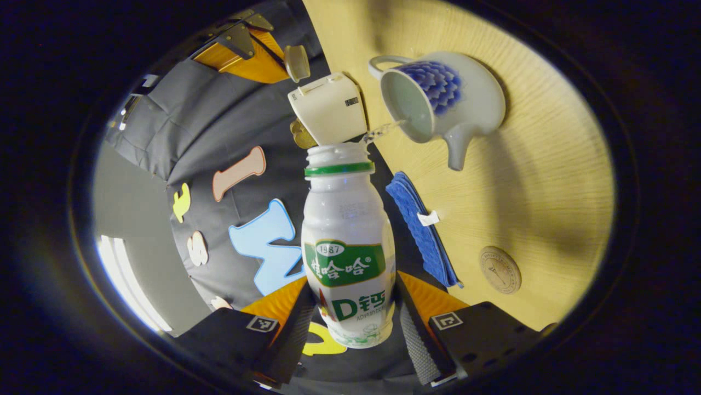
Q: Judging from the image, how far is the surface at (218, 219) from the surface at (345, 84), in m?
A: 0.708
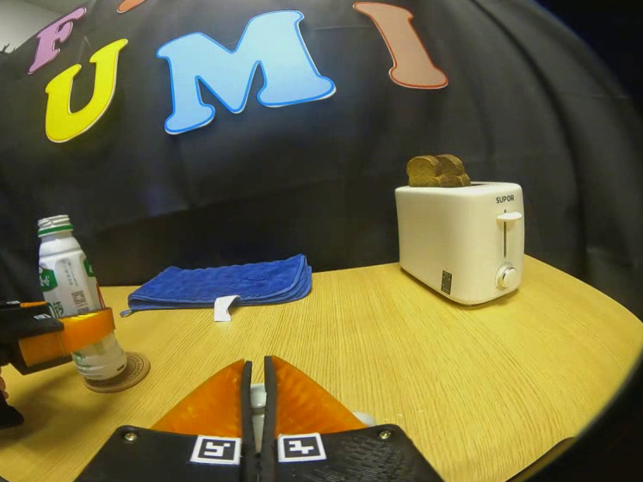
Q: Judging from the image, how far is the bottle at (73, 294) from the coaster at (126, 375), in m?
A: 0.110
